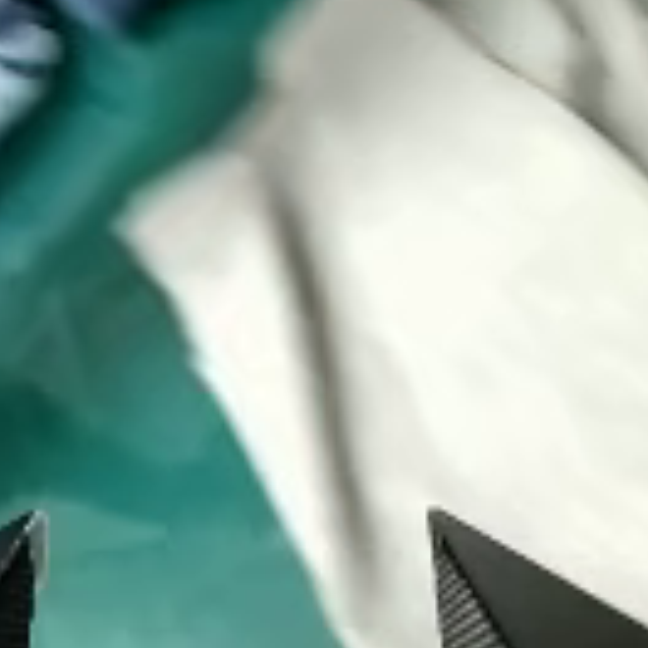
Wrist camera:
Work out how far the point at x=56, y=85 is from the camera's viewpoint. Report lengths in centimeters.
47.4 cm.
What is the true 3D distance from the point at x=395, y=115 to the point at x=56, y=85? Report lengths in centimeters.
17.7 cm.
Compute the depth of the point at x=557, y=17 in camera coordinates. Report lengths in centimeters.
34.3 cm.
If I'm looking through this camera, how far away is the point at x=557, y=247? Report lengths in centimeters.
32.8 cm.
